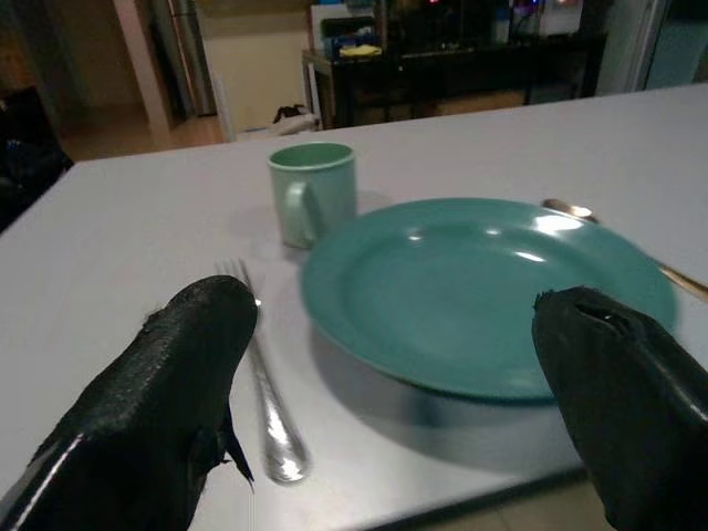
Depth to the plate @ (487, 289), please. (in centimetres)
32.5cm.
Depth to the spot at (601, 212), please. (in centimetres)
44.1cm.
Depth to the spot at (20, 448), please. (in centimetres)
24.6cm.
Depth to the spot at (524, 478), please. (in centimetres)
20.7cm.
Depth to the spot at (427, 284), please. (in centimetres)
33.2cm.
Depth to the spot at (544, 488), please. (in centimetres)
20.5cm.
